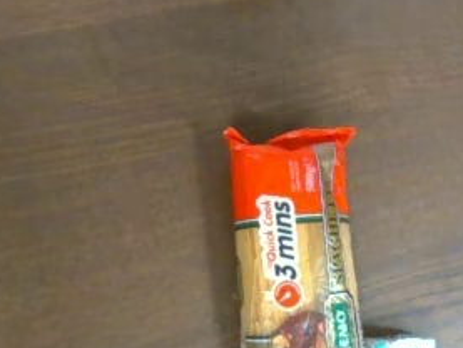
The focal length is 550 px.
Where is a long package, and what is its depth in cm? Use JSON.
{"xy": [303, 345], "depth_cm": 35.2}
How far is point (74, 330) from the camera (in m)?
0.36
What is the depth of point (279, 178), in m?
0.36
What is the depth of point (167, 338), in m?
0.37
